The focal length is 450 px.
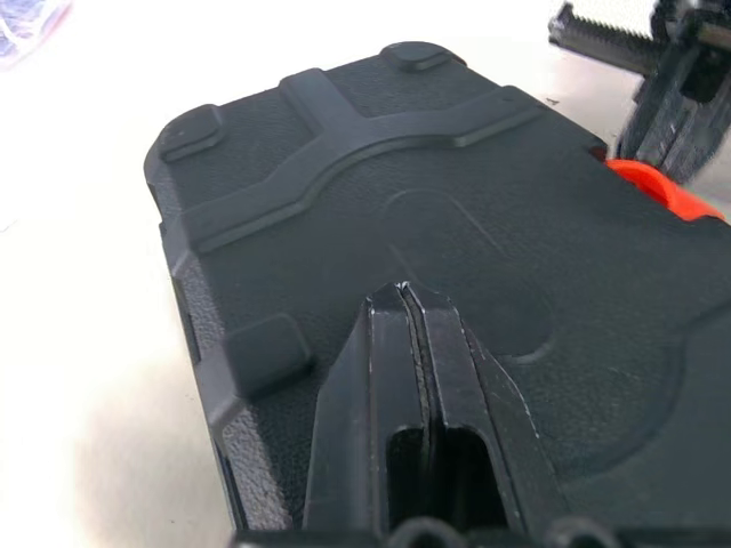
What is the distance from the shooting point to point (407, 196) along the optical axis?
136mm

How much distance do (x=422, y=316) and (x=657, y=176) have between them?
0.339 feet

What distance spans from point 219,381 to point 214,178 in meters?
0.07

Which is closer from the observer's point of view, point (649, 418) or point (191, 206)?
point (649, 418)

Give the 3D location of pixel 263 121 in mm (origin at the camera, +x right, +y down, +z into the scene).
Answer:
(-39, -58, 170)

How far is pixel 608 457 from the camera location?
3.51 inches

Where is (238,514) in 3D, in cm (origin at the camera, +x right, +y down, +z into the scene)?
(-2.6, 4.8, 9.1)

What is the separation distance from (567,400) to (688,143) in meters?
0.10

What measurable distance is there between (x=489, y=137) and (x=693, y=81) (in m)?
0.06

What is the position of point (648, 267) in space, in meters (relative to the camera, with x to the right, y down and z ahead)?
(0.073, -0.002, 0.116)

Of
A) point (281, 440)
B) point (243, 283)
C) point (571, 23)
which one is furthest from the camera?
point (571, 23)

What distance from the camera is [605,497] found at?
8.4 centimetres

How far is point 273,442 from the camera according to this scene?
0.310ft

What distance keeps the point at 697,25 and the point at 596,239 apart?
7.7cm

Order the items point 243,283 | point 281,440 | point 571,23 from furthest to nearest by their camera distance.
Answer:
1. point 571,23
2. point 243,283
3. point 281,440

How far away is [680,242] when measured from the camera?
0.12 meters

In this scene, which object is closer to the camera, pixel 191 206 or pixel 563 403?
pixel 563 403

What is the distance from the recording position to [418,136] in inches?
5.99

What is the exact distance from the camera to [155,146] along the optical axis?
0.17 metres

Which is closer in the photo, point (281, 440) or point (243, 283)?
point (281, 440)

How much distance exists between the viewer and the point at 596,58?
5.99 inches

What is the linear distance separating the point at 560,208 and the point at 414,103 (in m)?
0.07

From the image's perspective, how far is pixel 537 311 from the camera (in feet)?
0.37
